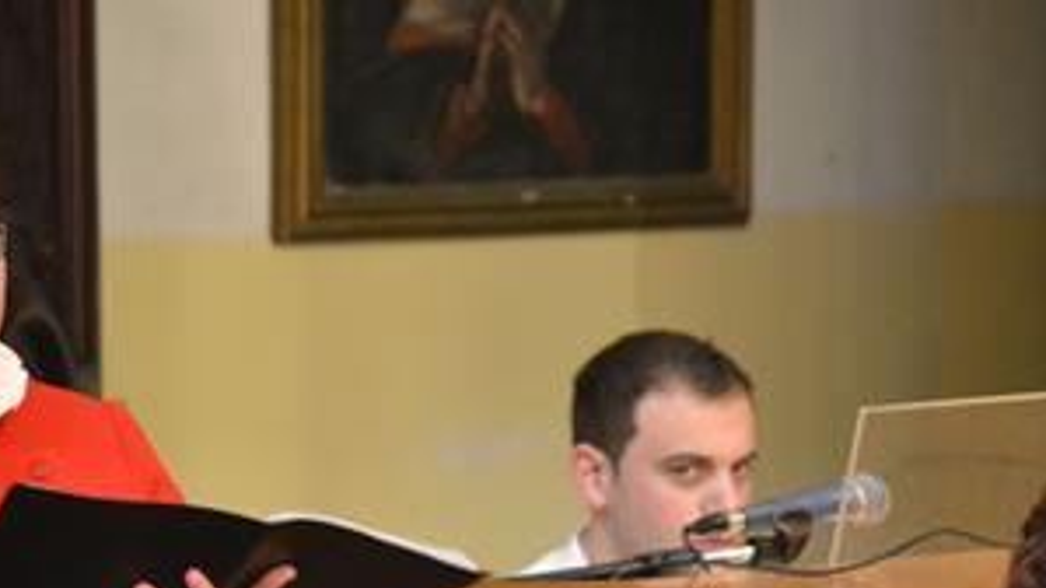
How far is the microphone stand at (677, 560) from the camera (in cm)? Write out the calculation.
Opposite edges: (510, 580), (805, 523)
Real span across the view ≈ 41.2 cm
Span in pixels = sqrt((805 - 510)^2 + (580 - 523)^2) = 300 px
Focal length ≈ 5040 px
Depth = focal length * real span / span in pixels = 5040 * 41.2 / 300 = 692.2 cm
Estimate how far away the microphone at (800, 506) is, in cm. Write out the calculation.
Opposite edges: (689, 524), (889, 506)
Real span across the view ≈ 27.3 cm
Span in pixels = sqrt((889 - 689)^2 + (524 - 506)^2) = 201 px
Depth = focal length * real span / span in pixels = 5040 * 27.3 / 201 = 684.5 cm
